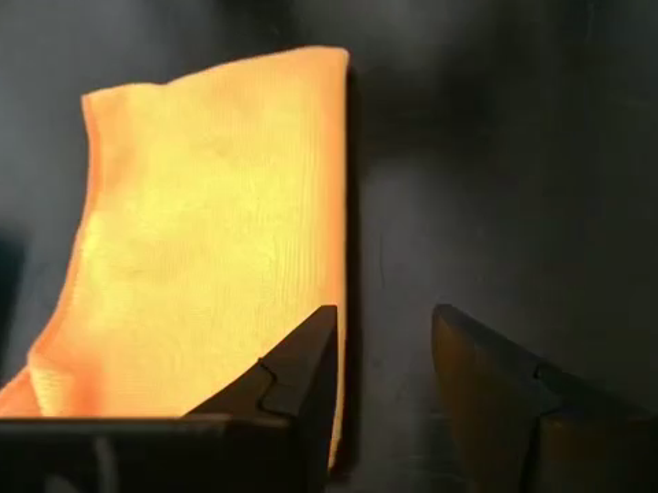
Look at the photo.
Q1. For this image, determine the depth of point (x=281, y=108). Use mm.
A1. 228 mm

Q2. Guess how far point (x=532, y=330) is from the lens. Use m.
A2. 0.152 m

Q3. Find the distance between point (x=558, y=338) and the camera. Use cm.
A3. 14.8 cm

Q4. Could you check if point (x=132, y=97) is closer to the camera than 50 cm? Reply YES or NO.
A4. YES

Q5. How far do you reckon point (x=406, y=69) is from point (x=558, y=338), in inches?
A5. 5.9 in

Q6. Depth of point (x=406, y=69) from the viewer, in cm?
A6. 22.4 cm

